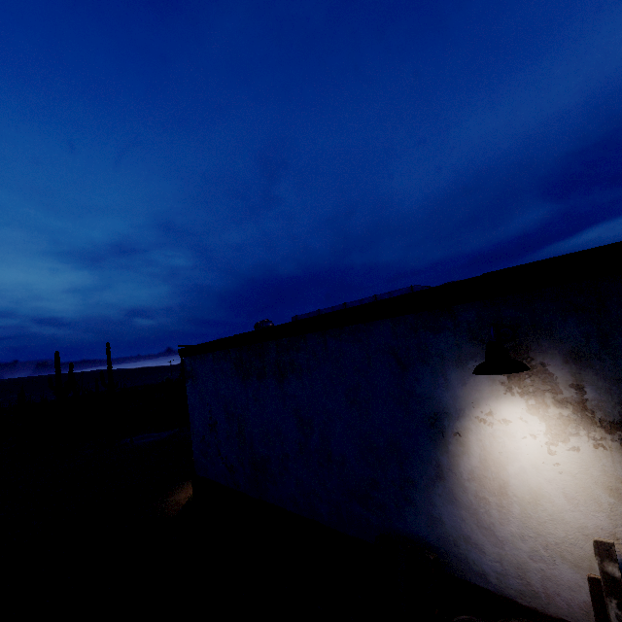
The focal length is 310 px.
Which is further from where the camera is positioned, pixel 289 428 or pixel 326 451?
pixel 289 428

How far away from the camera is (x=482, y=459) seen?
346cm

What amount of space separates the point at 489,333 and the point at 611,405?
1.12m

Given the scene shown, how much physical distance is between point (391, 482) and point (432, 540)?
2.53 feet

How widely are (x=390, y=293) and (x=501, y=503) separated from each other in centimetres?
497

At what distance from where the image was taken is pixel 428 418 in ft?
12.7

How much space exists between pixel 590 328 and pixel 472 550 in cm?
277

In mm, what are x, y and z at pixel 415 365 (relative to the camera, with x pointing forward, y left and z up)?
(3980, -1337, -703)

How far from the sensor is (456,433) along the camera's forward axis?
3650 millimetres

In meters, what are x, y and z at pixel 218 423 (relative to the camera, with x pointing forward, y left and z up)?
(7.54, 2.25, -2.72)

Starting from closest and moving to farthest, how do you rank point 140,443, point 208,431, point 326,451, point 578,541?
point 578,541 → point 326,451 → point 208,431 → point 140,443

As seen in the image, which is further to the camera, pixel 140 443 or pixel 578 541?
pixel 140 443

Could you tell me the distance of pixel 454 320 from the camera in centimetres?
363

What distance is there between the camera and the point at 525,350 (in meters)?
3.16

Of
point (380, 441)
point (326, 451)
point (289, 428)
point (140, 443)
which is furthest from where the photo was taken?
point (140, 443)

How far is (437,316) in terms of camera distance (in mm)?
3764

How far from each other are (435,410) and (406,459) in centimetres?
83

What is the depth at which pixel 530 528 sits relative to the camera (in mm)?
3168

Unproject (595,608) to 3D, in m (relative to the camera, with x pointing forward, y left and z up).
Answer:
(2.76, -2.52, -2.65)

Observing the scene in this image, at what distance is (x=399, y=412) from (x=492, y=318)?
5.54ft

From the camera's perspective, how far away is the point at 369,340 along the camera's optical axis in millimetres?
4449

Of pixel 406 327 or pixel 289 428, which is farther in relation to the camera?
pixel 289 428

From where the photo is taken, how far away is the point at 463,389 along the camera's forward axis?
11.8 ft
